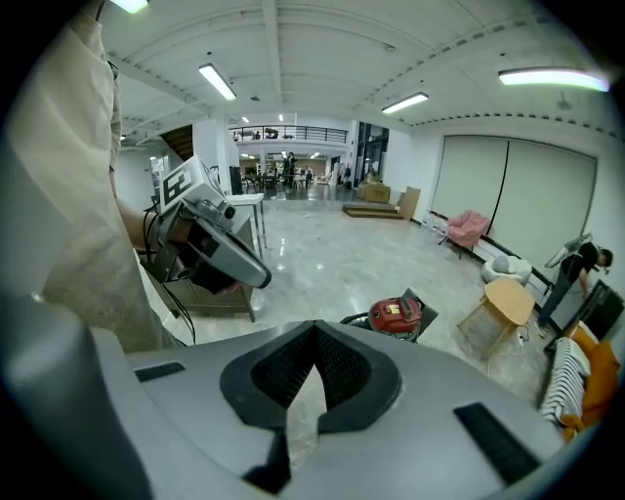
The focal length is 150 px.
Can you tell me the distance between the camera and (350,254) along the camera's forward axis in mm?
2120

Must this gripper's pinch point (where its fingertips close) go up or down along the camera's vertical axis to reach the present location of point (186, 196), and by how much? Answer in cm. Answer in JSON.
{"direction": "up", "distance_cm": 11.3}

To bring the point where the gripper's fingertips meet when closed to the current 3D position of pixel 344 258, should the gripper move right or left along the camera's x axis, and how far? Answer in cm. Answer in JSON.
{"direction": "right", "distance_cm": 42.5}

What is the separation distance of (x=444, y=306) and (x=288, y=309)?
5.449 ft

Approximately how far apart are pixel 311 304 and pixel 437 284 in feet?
5.361

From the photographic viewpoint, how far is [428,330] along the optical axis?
3.359 ft

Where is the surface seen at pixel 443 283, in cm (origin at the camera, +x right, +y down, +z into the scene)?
(172.4, 44.8, 157.1)

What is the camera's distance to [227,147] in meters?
3.055

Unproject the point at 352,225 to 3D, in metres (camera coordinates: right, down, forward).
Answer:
(0.856, -0.564, 3.256)

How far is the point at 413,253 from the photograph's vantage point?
2.253 m

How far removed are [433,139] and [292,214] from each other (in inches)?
170.81

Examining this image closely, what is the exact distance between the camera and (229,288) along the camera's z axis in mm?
189

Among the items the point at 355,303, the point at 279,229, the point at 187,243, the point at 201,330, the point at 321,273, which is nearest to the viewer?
the point at 187,243

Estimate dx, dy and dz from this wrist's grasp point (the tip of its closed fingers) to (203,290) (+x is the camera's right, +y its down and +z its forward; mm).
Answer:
(-767, 231, 771)

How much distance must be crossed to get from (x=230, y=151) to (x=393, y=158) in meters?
5.254

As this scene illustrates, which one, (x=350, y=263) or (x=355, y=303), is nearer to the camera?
(x=355, y=303)

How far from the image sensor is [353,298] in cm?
138.5

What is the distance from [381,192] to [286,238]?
3968 mm

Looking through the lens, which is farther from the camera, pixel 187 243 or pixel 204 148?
pixel 204 148

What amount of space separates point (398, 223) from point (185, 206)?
4.420m

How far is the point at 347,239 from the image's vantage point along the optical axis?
255.9 cm

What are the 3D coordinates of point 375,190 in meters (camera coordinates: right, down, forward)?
(2.095, -2.022, 4.647)

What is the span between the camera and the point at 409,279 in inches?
64.91

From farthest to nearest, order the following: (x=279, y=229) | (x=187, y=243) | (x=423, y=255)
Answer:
(x=279, y=229) > (x=423, y=255) > (x=187, y=243)

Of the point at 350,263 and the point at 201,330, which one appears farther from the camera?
the point at 350,263

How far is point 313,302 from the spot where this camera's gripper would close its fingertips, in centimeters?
129.6

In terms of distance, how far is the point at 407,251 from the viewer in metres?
2.311
